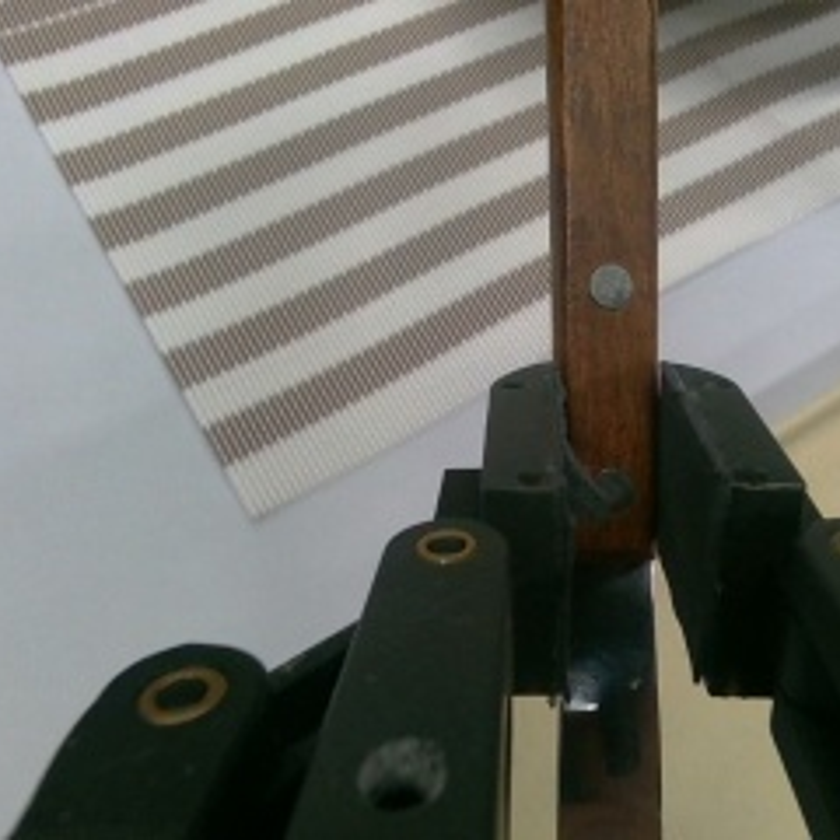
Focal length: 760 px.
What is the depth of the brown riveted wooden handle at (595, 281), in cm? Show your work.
Real size ~ 1.3 cm
Edges: (554, 281), (656, 281)
Size in pixels = 656 - 554 = 102 px
Distance from the camera = focal length * real size / size in pixels = 760 * 1.3 / 102 = 9.7 cm
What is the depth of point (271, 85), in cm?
21.9
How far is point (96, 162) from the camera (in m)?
0.205
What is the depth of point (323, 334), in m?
0.197
